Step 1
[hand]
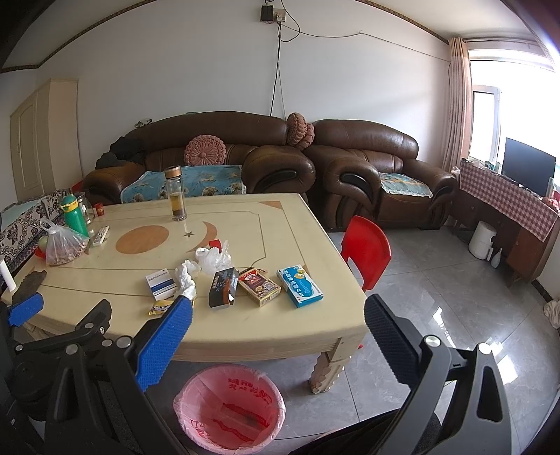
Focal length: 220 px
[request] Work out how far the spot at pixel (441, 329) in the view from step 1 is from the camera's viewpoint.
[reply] around 0.814 metres
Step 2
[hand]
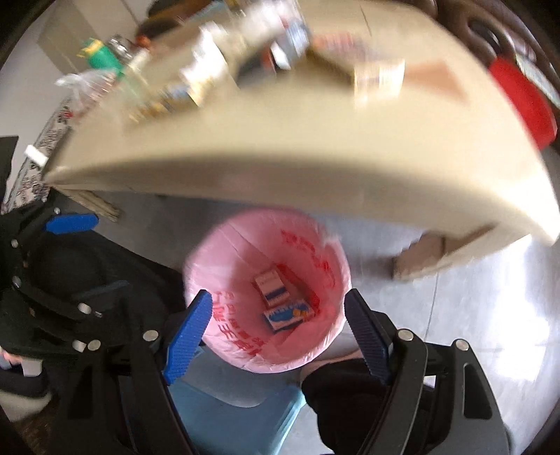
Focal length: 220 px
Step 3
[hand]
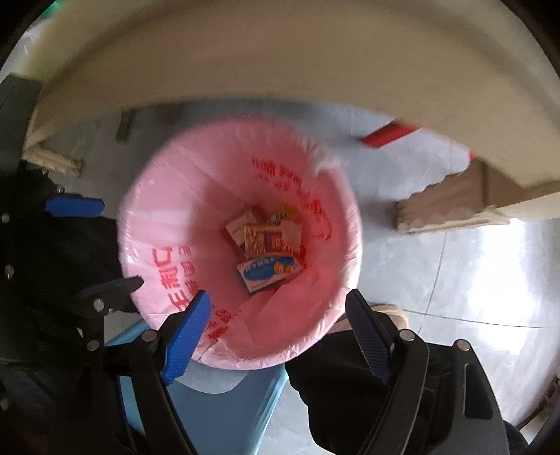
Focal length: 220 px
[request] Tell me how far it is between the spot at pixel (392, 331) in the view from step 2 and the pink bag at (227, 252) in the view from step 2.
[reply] around 0.357 metres
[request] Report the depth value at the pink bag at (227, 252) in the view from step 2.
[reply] around 0.399 metres
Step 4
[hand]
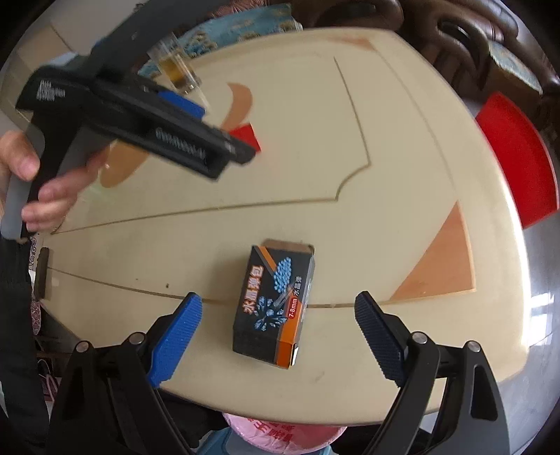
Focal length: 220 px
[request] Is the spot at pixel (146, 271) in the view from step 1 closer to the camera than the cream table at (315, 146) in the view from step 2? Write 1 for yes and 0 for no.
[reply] 0
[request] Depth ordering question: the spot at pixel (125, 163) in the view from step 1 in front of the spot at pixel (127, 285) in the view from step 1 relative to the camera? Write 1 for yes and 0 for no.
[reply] 0
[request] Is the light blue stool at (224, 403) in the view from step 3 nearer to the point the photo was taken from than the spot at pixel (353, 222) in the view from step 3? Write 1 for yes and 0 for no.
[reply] 0
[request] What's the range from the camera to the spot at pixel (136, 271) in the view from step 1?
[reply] around 0.493 metres
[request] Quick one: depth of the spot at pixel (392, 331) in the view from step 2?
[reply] around 0.070 metres
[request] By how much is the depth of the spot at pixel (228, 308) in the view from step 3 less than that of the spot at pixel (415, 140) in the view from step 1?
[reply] 1.707 metres
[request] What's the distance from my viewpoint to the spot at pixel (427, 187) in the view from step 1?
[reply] around 1.563 metres
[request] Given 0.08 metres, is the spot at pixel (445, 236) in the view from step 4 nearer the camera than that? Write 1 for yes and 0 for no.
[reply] 0
